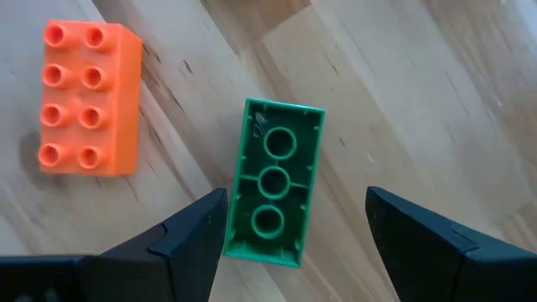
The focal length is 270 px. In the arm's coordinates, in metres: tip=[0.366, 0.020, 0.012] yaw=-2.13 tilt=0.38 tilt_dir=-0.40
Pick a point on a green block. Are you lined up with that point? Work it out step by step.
Green block: pixel (282, 125)
Going straight down, the gripper lands at: (300, 196)
Gap right in the image ≈ -0.008 m
Gap up in the image ≈ 0.029 m
Image right, in the arm's axes = (cos(yaw), sin(yaw)) = (cos(-2.13), sin(-2.13)) = (-0.531, -0.848)
Image up, in the arm's axes = (-sin(yaw), cos(yaw)) = (0.848, -0.531)
Move = gap right × image right + gap up × image up = -0.008 × (-0.531, -0.848) + 0.029 × (0.848, -0.531) = (0.029, -0.009) m
New position = tip + move = (0.366, 0.020) + (0.029, -0.009) = (0.395, 0.011) m
Length of the move = √(0.029² + (-0.009)²) = 0.030 m
Lined up (within 0.02 m)? 0.030 ≥ 0.02, so no
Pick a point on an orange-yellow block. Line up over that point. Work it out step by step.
Orange-yellow block: pixel (92, 68)
Going straight down, the gripper lands at: (300, 196)
Gap right in the image ≈ -0.084 m
Gap up in the image ≈ 0.051 m
Image right, in the arm's axes = (cos(yaw), sin(yaw)) = (cos(-2.13), sin(-2.13)) = (-0.531, -0.848)
Image up, in the arm's axes = (-sin(yaw), cos(yaw)) = (0.848, -0.531)
Move = gap right × image right + gap up × image up = -0.084 × (-0.531, -0.848) + 0.051 × (0.848, -0.531) = (0.088, 0.044) m
New position = tip + move = (0.366, 0.020) + (0.088, 0.044) = (0.454, 0.064) m
Length of the move = √(0.088² + 0.044²) = 0.098 m
Lined up already (within 0.02 m)? 0.098 ≥ 0.02, so no
